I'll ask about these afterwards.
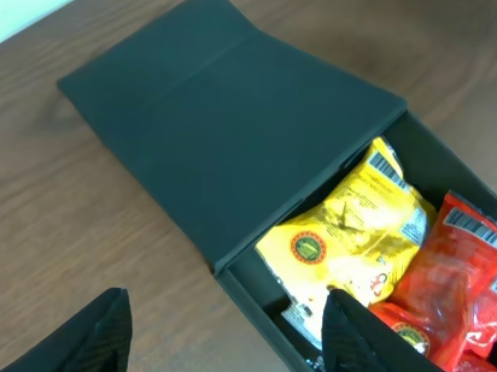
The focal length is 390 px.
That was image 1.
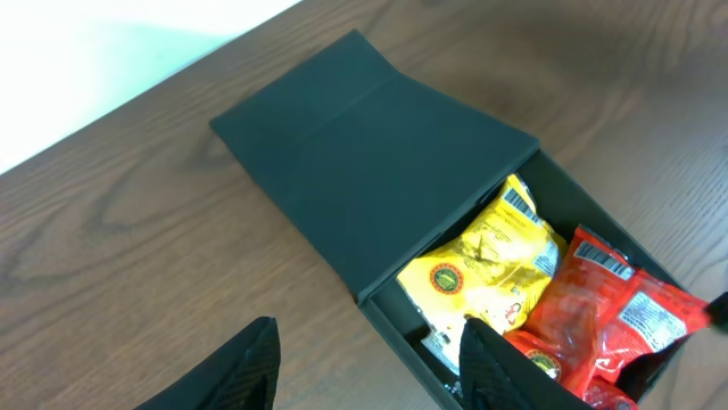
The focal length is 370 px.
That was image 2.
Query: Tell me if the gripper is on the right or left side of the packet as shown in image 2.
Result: Left.
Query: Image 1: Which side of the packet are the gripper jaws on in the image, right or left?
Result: Left.
